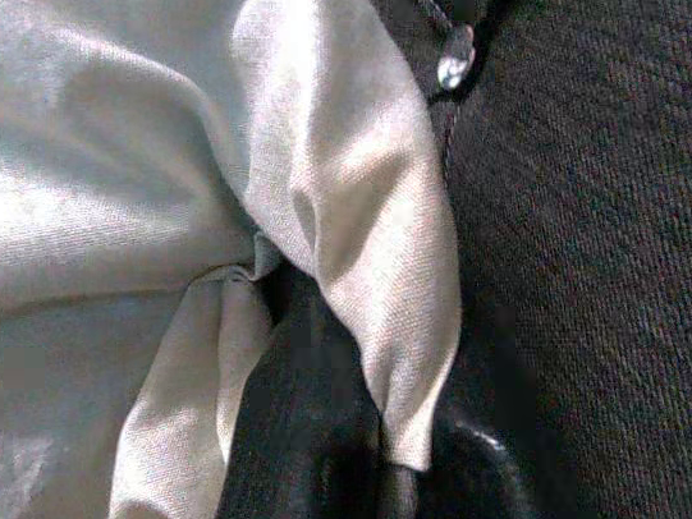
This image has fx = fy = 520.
At what distance from the camera does the surface at 170,385 appear?
Approx. 8.5 centimeters.
What depth does the camera see the dark padded headboard at 613,258 at?
Approx. 6.9 centimeters.
Work out how far the surface at 276,347 is from the camera's viewpoint.
Approx. 6.5 centimeters.
Range to the surface at 654,64?
Approx. 6.4 centimeters.
